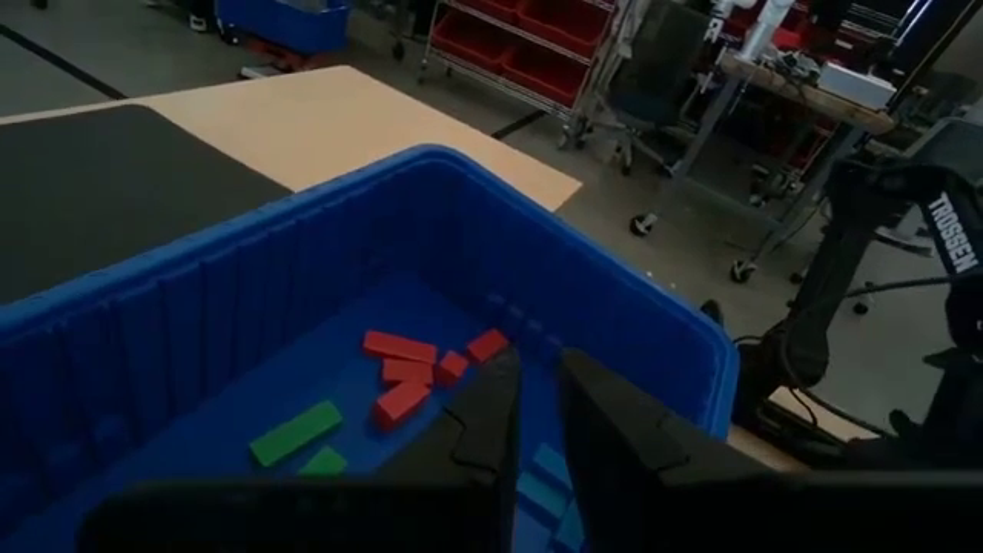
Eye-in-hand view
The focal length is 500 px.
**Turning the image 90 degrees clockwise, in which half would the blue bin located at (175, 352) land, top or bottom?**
Top.

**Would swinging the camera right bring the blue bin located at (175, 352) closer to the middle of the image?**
No.

